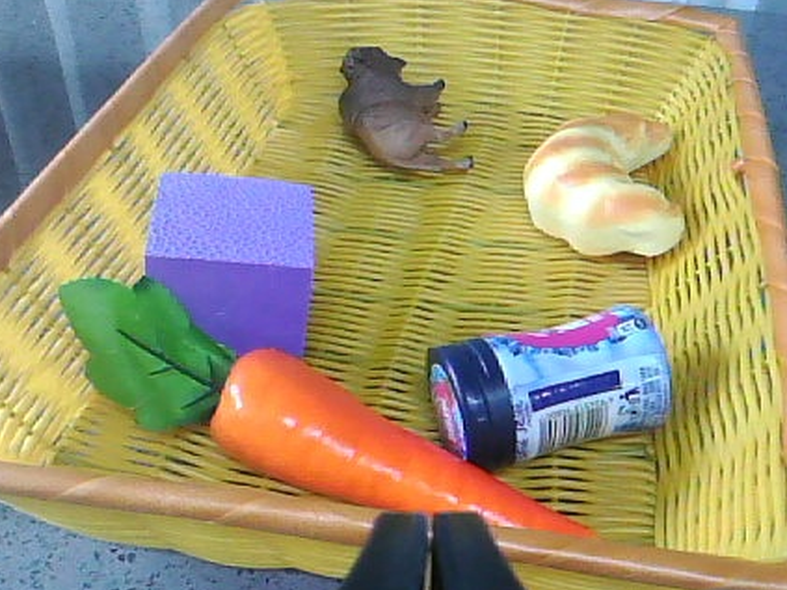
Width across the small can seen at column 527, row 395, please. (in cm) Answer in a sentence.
Side to side, the width of the small can seen at column 527, row 395 is about 4.2 cm.

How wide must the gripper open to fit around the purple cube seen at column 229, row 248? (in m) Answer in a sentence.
A gripper closing on the purple cube seen at column 229, row 248 needs an opening of about 0.059 m.

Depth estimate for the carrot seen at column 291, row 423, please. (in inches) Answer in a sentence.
The carrot seen at column 291, row 423 is at a depth of 12.2 in.

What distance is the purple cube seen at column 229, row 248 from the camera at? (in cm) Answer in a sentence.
The purple cube seen at column 229, row 248 appears at a camera distance of 33.6 cm.

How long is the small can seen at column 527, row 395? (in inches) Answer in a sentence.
The length of the small can seen at column 527, row 395 is about 3.3 in.

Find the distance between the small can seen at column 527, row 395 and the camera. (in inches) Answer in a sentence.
Measured from the camera, the small can seen at column 527, row 395 is 12.4 in away.

